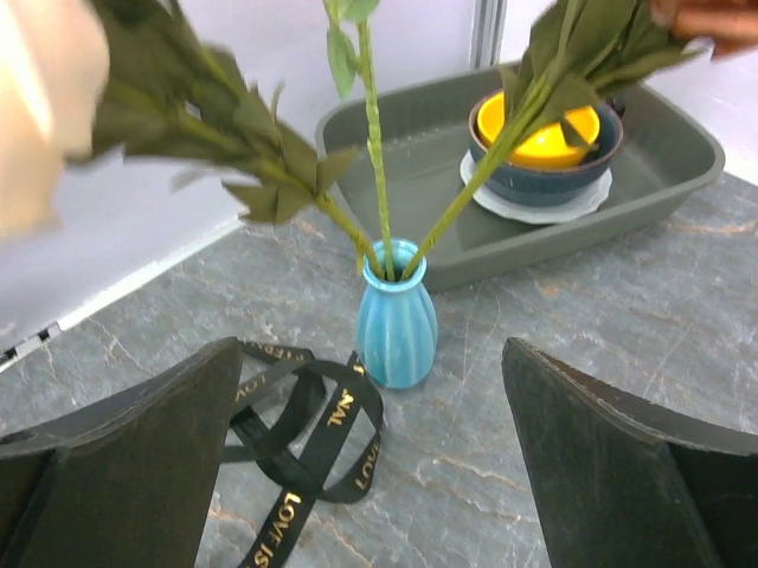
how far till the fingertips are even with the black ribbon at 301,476 0.026 meters.
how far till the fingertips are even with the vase 0.087 meters.
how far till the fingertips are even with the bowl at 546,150 0.275 meters.
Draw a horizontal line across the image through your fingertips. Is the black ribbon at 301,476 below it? Yes.
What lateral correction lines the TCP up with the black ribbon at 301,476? Left: 0.050 meters.
